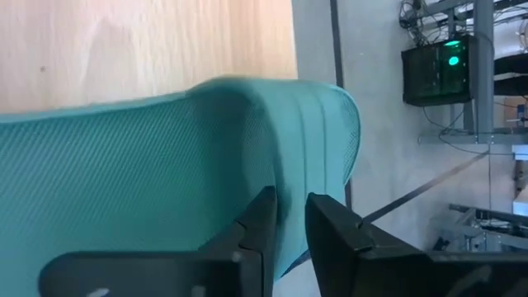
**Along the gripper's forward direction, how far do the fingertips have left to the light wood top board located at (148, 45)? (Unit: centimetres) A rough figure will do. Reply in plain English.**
Still 5 cm.

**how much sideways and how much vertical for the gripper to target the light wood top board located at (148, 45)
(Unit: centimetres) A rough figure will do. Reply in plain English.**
Go 7 cm left and 6 cm up.

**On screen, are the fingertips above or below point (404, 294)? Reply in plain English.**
In the photo, the fingertips are above point (404, 294).

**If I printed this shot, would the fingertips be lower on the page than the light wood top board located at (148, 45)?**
Yes.

